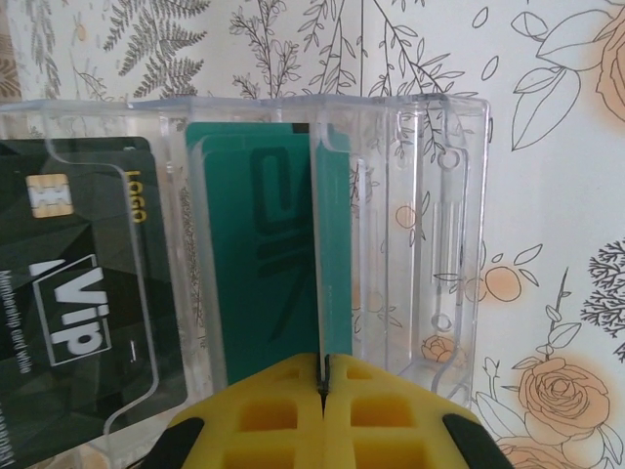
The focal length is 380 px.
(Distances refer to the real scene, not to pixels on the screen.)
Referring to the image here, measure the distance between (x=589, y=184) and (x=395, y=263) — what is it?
0.068m

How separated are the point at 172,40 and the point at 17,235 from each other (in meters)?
0.143

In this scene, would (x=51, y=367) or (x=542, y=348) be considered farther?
(x=542, y=348)

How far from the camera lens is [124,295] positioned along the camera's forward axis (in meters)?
0.109

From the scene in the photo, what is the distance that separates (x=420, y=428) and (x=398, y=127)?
106 millimetres

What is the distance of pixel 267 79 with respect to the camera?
0.167m

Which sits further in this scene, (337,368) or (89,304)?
(89,304)

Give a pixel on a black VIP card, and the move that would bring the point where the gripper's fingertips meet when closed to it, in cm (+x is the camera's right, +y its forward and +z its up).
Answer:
(78,304), offset (-6.6, 0.9, 1.6)

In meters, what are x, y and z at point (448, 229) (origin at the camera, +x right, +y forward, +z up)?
(0.048, 0.137, 0.002)

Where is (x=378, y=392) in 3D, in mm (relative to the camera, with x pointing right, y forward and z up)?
(12, 71, -29)

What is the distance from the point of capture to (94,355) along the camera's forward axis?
10.7 cm

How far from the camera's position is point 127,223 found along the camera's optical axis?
0.106 m

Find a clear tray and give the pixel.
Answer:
[429, 195]

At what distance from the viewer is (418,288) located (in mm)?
148

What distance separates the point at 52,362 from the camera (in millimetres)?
101

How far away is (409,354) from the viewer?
156 mm

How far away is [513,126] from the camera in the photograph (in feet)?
0.393

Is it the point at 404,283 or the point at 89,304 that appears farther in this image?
the point at 404,283

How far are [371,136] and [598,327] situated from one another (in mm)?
99

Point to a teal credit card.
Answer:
[337,285]
